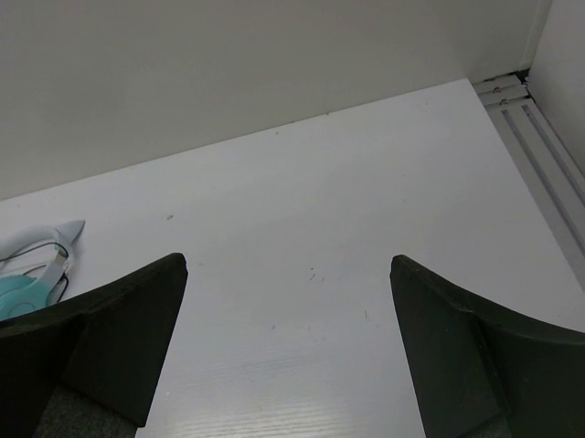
From where the picture was taken, point 146,408 is about 11 centimeters away.
From where the picture was taken, point 238,26 is about 48 centimeters away.
From where the picture was taken, point 72,189 is about 70 centimeters away.
From where the picture was taken, point 242,286 is about 49 centimeters away.
From where the picture was taken, point 163,422 is about 42 centimeters away.
From where the picture was taken, point 342,225 is about 50 centimeters away.
Straight-line distance, point 238,26 to point 163,422: 51 centimeters.
